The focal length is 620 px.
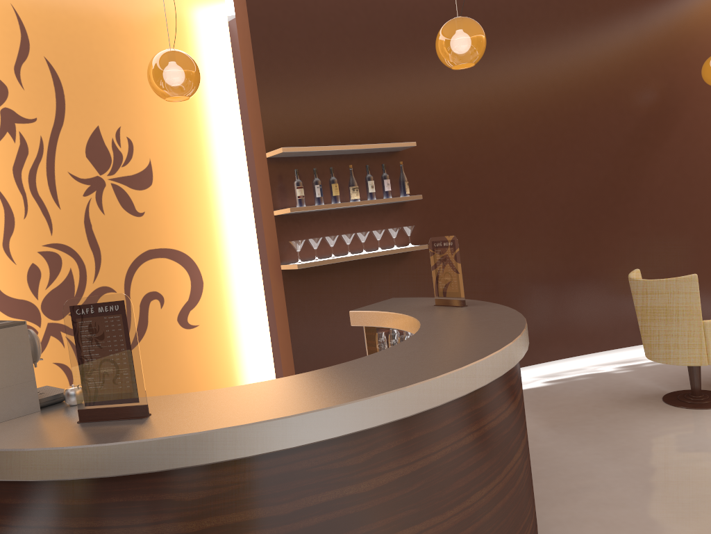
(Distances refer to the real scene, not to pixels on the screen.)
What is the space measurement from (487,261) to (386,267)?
3.50 feet

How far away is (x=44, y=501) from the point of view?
1900mm

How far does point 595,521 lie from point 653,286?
2007mm

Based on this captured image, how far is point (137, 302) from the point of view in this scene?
15.6 ft

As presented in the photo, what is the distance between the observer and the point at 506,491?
96.3 inches

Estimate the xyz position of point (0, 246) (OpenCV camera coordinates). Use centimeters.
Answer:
(-237, -14, 412)

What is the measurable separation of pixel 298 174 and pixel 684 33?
4211 mm

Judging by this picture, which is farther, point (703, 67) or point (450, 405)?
point (703, 67)

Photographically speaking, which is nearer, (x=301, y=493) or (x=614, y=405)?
(x=301, y=493)

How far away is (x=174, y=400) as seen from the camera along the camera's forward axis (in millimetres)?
2204

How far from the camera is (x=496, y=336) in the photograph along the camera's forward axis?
2.61 meters

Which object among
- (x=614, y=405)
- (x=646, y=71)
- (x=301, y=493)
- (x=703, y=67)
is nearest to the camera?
(x=301, y=493)

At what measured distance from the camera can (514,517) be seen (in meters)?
2.50

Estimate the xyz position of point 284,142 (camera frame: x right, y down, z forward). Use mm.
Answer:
(-557, -970, 4821)

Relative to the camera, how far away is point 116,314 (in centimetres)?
202

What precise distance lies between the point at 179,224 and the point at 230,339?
1080mm

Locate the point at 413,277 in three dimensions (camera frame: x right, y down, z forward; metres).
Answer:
(0.51, 0.09, 5.46)

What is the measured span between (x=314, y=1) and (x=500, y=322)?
3336 mm

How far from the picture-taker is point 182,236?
504 centimetres

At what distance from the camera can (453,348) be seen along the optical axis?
8.13 feet

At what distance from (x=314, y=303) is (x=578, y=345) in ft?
9.20

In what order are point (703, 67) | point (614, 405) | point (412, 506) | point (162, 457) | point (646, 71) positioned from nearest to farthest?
point (162, 457) < point (412, 506) < point (614, 405) < point (703, 67) < point (646, 71)

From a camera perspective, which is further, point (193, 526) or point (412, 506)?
point (412, 506)
